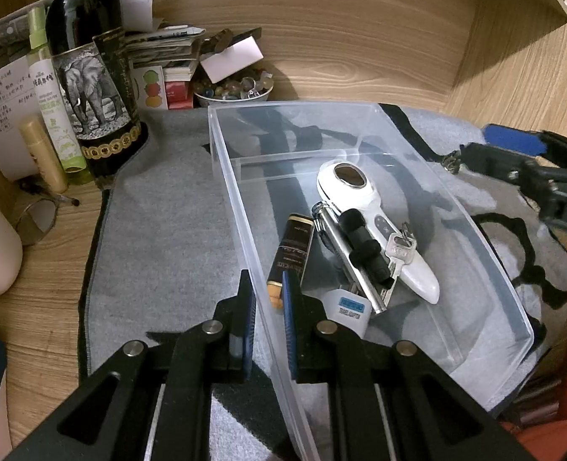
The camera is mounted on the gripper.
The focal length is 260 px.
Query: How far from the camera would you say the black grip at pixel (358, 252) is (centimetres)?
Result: The photo places the black grip at pixel (358, 252) at a depth of 18.1 centimetres.
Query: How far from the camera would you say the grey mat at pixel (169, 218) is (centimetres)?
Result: The photo places the grey mat at pixel (169, 218) at a depth of 20.7 centimetres.
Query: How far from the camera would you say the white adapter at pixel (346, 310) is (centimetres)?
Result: The photo places the white adapter at pixel (346, 310) at a depth of 13.7 centimetres.
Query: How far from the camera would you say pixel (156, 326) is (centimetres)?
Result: The photo places pixel (156, 326) at a depth of 15.4 centimetres.
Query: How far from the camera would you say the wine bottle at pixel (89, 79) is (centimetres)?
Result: The photo places the wine bottle at pixel (89, 79) at a depth of 13.0 centimetres.
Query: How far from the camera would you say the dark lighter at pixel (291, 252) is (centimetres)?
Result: The photo places the dark lighter at pixel (291, 252) at a depth of 18.7 centimetres.
